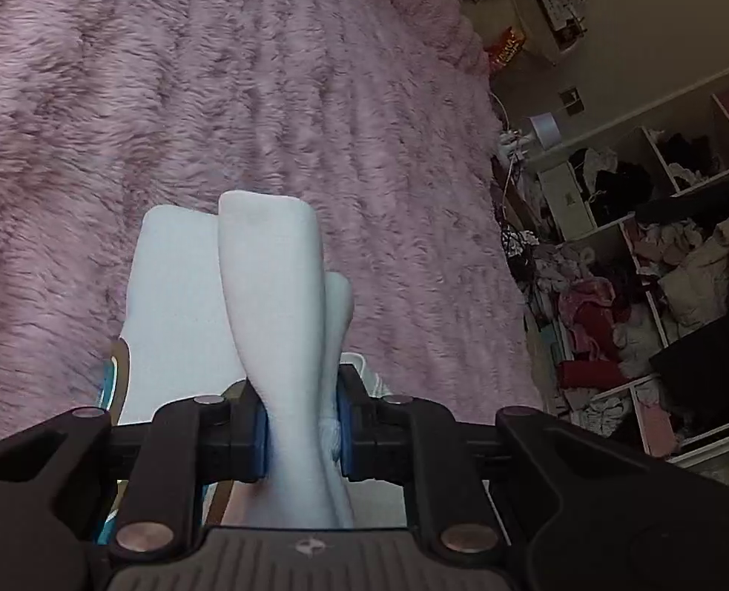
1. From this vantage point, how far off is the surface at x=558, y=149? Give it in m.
2.622 m.
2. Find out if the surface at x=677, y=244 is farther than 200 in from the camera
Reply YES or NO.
NO.
